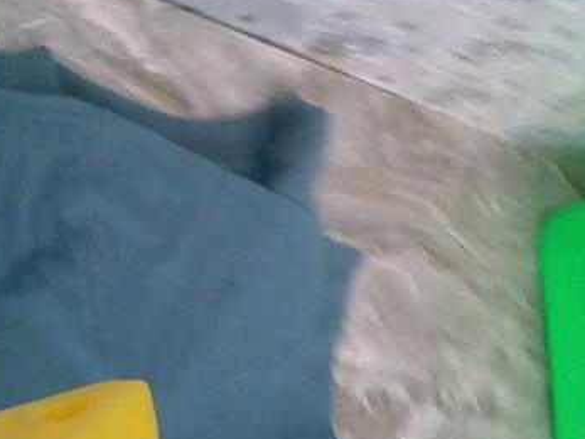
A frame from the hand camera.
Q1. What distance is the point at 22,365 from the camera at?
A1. 284mm

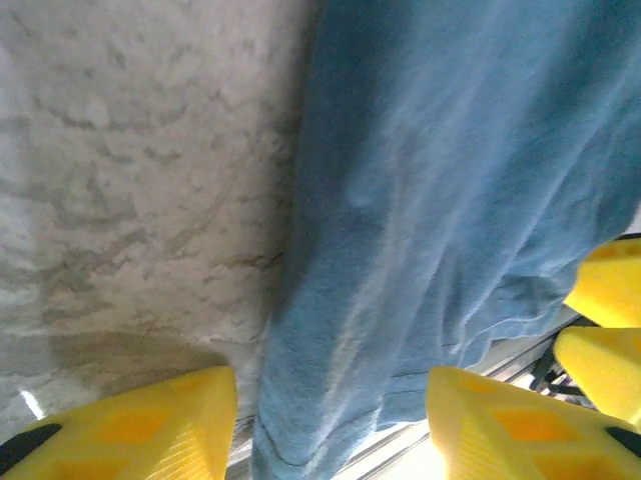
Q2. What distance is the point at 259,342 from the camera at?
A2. 94mm

